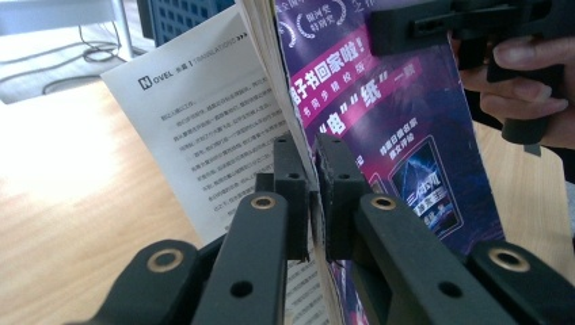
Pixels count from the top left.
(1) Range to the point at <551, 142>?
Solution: 21.0 cm.
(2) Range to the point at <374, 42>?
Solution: 15.7 cm.
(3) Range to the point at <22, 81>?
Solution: 152.0 cm.
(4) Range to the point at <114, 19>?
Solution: 172.0 cm.
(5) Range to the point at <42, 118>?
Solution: 34.3 cm.
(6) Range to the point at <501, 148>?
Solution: 41.4 cm.
